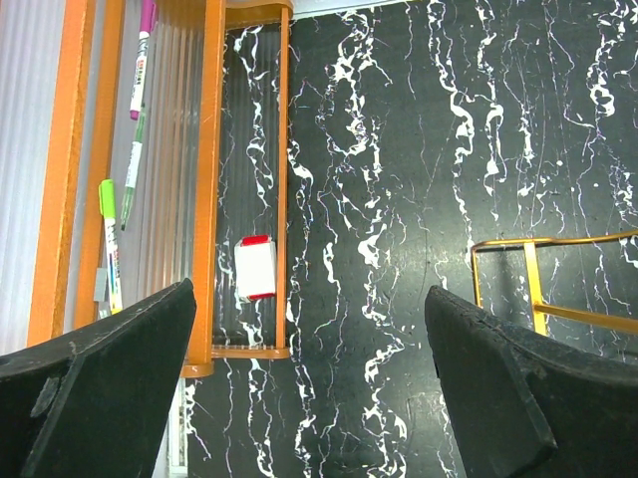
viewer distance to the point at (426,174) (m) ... 0.504
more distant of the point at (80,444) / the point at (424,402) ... point at (424,402)
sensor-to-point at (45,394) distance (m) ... 0.067
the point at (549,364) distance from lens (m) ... 0.073
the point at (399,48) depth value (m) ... 0.533
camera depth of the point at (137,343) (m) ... 0.102
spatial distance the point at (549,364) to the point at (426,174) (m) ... 0.457
